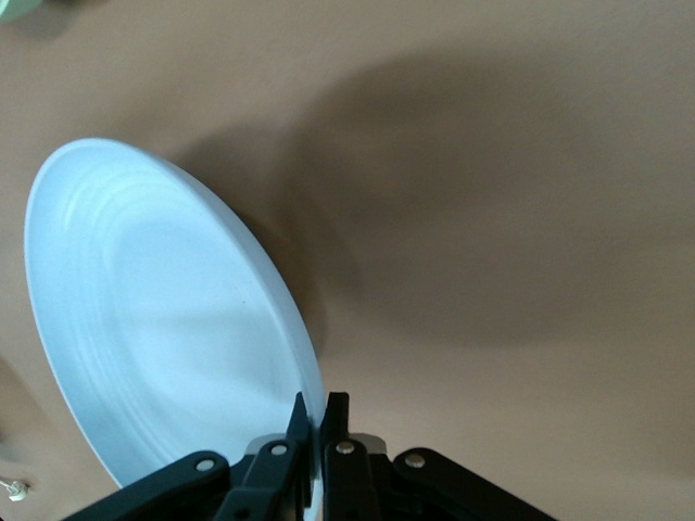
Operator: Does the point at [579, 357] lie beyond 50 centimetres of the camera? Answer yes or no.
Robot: No.
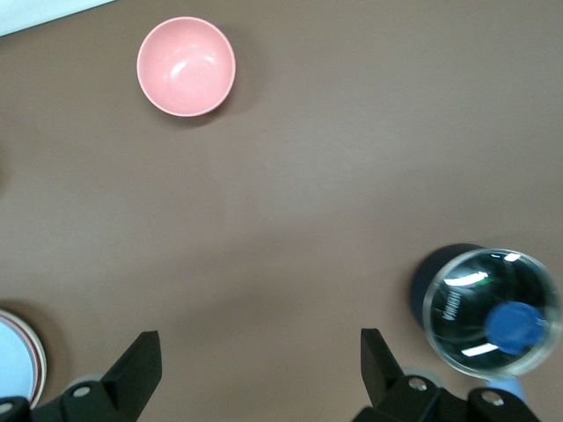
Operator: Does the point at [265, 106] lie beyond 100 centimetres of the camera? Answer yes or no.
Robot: No.
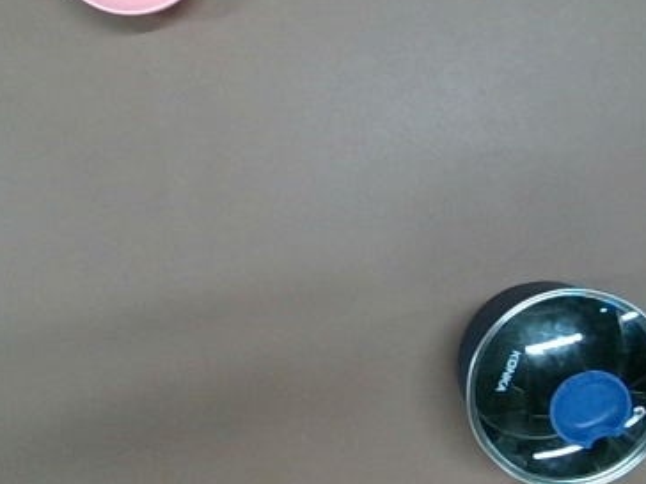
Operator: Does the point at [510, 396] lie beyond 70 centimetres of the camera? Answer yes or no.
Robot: No.
